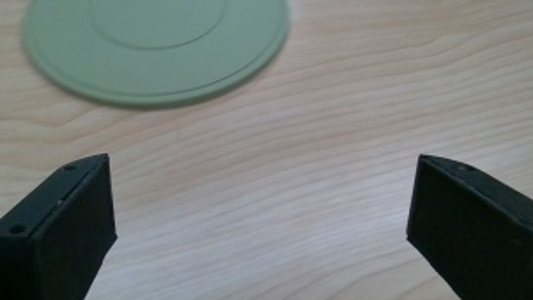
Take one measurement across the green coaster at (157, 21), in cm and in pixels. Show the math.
Real size ~ 15.4 cm
Edges: (25, 26), (288, 26)
Size in the image = 288 - 25 = 263 px
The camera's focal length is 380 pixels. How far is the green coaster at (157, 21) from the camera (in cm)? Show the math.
Depth = focal length * real size / size in the image = 380 * 15.4 / 263 = 22.3 cm
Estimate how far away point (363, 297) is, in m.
0.141
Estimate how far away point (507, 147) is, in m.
0.181
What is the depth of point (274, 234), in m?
0.155
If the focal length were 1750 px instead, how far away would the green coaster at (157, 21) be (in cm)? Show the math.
Depth = focal length * real size / size in the image = 1750 * 15.4 / 263 = 102.5 cm
